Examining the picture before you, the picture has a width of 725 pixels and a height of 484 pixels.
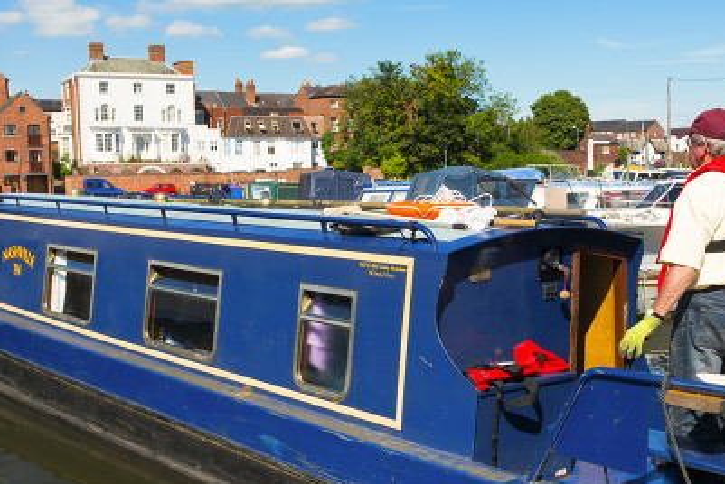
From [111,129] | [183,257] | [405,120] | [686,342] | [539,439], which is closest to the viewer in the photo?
[686,342]

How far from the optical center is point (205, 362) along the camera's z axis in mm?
7680

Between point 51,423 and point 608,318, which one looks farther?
point 51,423

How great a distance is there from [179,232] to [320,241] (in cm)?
204

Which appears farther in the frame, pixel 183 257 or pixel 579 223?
pixel 183 257

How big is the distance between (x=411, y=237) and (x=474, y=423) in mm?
1334

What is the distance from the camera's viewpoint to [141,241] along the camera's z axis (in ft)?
28.5

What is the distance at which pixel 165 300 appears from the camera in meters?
8.33

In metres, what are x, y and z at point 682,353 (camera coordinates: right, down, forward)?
(1.82, 0.63, 5.03)

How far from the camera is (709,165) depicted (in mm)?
4790

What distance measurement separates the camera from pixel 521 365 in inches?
224

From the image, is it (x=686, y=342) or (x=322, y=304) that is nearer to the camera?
(x=686, y=342)

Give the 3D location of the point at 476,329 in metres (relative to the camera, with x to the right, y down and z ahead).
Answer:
(0.77, 0.60, 6.01)

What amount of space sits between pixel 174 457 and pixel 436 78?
139 feet

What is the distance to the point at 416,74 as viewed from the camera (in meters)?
49.2

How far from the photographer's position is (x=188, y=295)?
7999mm

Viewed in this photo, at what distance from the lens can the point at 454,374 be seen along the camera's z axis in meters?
5.65

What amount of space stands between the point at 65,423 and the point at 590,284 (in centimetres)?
591

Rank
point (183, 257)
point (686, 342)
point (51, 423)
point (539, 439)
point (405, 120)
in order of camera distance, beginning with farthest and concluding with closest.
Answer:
point (405, 120) > point (51, 423) > point (183, 257) > point (539, 439) > point (686, 342)

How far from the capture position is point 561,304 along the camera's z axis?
6412 mm

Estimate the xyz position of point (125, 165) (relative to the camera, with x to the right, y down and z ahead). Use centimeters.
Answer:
(-1790, -573, 6860)

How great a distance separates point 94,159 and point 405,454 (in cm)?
7028

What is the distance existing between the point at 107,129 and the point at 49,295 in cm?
6479
